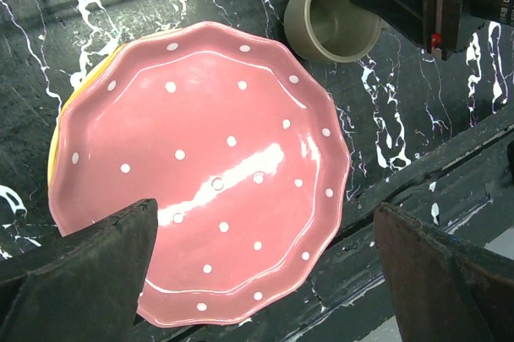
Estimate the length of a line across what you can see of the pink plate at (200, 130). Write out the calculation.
Real size ≈ 19.2 cm
Opposite edges: (105, 69), (305, 276)
Size in the image = √((305 - 105)² + (276 - 69)²) = 288 px
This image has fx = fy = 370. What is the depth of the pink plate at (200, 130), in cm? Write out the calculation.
Depth = focal length · real size / size in the image = 370 · 19.2 / 288 = 24.7 cm
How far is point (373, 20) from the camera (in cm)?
28.1
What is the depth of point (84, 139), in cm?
20.9
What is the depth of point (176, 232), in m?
0.24
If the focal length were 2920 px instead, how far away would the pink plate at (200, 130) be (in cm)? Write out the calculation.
Depth = focal length · real size / size in the image = 2920 · 19.2 / 288 = 194.7 cm
